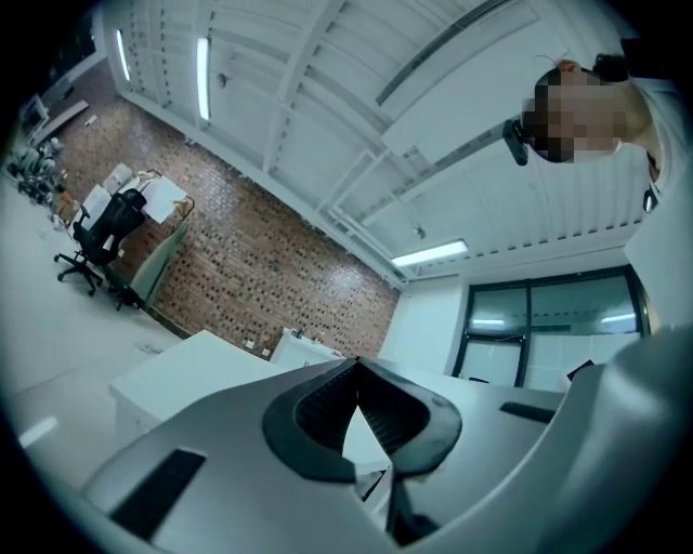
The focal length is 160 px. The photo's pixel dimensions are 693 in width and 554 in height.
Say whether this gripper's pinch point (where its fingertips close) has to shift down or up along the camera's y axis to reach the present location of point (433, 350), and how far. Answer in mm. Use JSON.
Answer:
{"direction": "down", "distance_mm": 1017}

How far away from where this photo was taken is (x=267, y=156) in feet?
6.290

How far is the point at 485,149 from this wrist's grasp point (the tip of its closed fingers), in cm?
184.6

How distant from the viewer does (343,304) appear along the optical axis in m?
2.742

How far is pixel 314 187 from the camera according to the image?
246.9cm

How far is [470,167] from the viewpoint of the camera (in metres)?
1.278

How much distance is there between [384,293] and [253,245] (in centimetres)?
247.6

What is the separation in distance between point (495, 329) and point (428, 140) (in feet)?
8.200

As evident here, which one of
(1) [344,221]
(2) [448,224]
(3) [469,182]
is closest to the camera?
(3) [469,182]

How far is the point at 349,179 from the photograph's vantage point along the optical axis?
6.769 feet

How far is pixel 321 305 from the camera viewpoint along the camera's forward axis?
8.282 ft

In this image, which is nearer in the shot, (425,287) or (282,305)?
(282,305)

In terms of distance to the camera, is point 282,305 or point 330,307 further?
point 330,307

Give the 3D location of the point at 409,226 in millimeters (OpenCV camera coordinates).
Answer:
(873, -791, 2410)

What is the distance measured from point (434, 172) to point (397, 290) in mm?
2446

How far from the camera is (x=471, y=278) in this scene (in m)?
2.386

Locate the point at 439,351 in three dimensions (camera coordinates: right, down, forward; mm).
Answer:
(1224, 1056, 2084)

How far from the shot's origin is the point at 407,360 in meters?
2.397

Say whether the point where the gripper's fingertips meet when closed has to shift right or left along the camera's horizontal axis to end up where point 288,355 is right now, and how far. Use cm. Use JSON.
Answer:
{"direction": "left", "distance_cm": 77.0}

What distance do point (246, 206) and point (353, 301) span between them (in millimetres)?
2308

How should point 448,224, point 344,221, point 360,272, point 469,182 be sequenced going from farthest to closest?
1. point 360,272
2. point 344,221
3. point 448,224
4. point 469,182

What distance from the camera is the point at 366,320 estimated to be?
294.1cm

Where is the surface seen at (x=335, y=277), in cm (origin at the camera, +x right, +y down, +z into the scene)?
(-30.5, 0.0, 271.7)

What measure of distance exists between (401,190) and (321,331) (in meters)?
2.325

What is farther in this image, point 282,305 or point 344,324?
point 344,324

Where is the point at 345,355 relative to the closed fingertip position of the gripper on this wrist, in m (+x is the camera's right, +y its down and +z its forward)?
(-0.135, 1.271, 2.518)

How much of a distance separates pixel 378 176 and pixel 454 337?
7.941 ft
